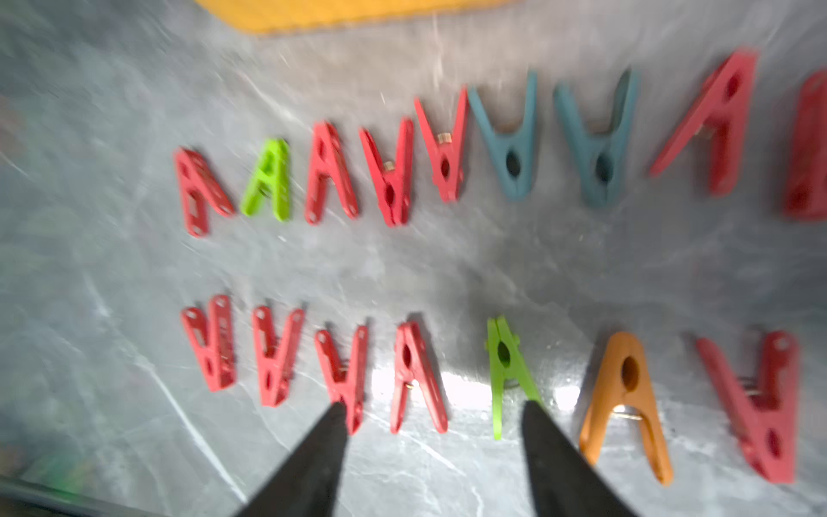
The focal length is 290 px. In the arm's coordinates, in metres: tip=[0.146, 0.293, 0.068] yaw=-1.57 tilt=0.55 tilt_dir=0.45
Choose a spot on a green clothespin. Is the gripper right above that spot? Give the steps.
Green clothespin: pixel (509, 367)
Going straight down, the gripper lands at: (457, 356)
Error right in the image ≈ 0.027 m
Error up in the image ≈ 0.000 m
Image right, in the arm's axes = (cos(yaw), sin(yaw)) = (cos(-1.57), sin(-1.57)) = (0.001, -1.000)
Image up, in the arm's axes = (-sin(yaw), cos(yaw)) = (1.000, 0.001)
Move = error right × image right + error up × image up = 0.027 × (0.001, -1.000) + 0.000 × (1.000, 0.001) = (0.000, -0.027) m
Target = tip + move = (0.146, 0.293) + (0.000, -0.027) = (0.146, 0.266) m
Distance to move = √(0.000² + (-0.027)²) = 0.027 m
Lined up (within 0.02 m)? 0.027 ≥ 0.02, so no
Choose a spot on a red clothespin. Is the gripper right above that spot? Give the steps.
Red clothespin: pixel (719, 112)
Going straight down, the gripper lands at: (457, 356)
Error right in the image ≈ 0.112 m
Error up in the image ≈ 0.108 m
Image right, in the arm's axes = (cos(yaw), sin(yaw)) = (cos(-1.57), sin(-1.57)) = (0.001, -1.000)
Image up, in the arm's axes = (-sin(yaw), cos(yaw)) = (1.000, 0.001)
Move = error right × image right + error up × image up = 0.112 × (0.001, -1.000) + 0.108 × (1.000, 0.001) = (0.108, -0.112) m
Target = tip + move = (0.146, 0.293) + (0.108, -0.112) = (0.254, 0.181) m
Distance to move = √(0.108² + (-0.112)²) = 0.156 m
Lined up (within 0.02 m)? 0.156 ≥ 0.02, so no
